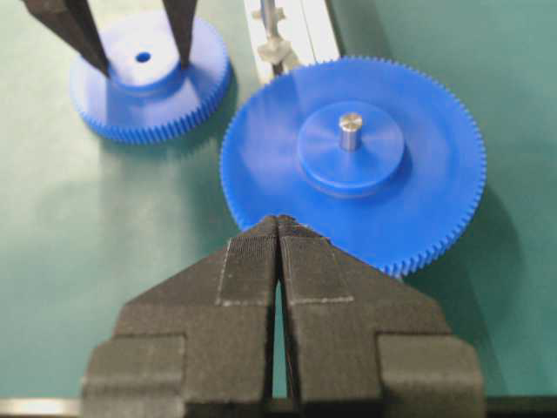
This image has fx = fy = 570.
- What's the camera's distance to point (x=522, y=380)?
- 300 mm
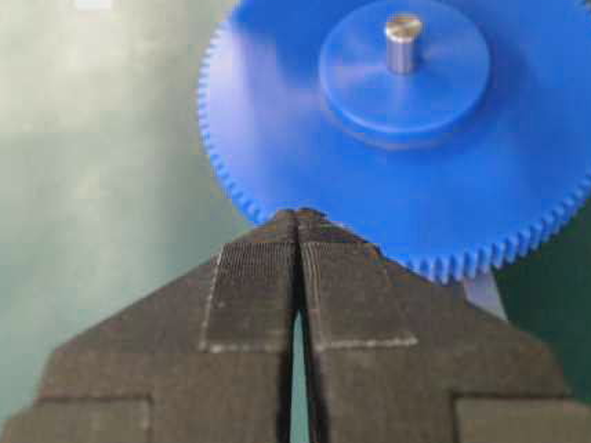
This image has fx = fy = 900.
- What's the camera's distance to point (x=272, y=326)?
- 105 mm
